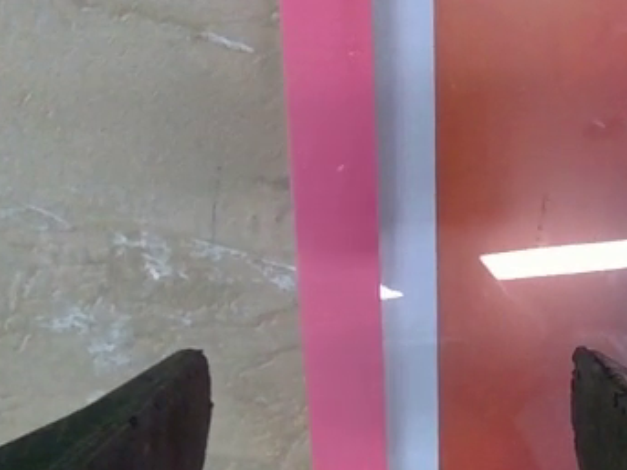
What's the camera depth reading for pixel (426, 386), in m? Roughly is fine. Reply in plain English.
I'd estimate 0.22 m.
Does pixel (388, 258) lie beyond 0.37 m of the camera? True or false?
false
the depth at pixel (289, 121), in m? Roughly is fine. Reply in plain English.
It's roughly 0.19 m from the lens.
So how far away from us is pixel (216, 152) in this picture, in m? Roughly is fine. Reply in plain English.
Its depth is about 0.21 m.
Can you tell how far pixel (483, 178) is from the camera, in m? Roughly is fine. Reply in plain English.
Around 0.20 m.
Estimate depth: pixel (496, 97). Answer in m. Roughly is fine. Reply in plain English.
I'd say 0.19 m.
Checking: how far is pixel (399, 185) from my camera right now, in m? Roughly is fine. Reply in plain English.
0.20 m.
